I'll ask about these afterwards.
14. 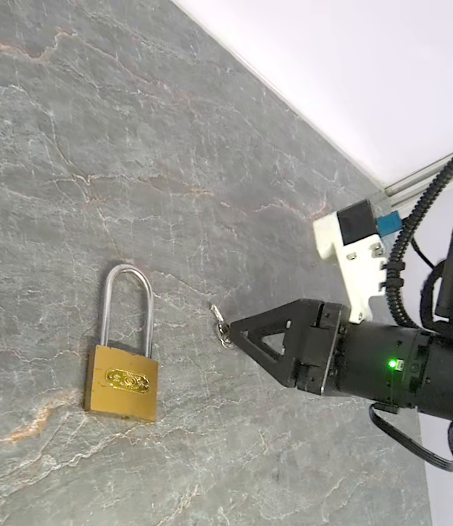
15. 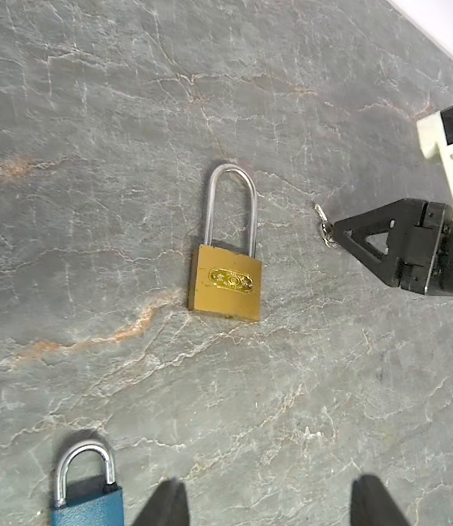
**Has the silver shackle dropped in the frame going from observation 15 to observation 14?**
Yes

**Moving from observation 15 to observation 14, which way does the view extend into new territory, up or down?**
Up

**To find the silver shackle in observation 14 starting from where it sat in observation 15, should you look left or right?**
Left

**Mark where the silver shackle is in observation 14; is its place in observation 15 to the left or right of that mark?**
Right

